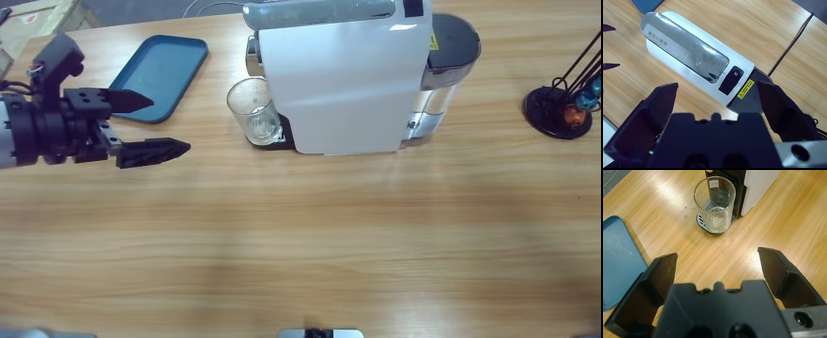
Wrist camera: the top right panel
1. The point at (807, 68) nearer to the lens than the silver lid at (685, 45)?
No.
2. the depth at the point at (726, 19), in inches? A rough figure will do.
Approx. 15 in.
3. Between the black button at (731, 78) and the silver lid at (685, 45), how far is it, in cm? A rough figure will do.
Approx. 9 cm.
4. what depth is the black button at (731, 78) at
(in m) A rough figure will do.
Approx. 0.17 m.
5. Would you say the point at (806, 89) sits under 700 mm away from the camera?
Yes.
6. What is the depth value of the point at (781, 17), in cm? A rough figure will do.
Approx. 36 cm.
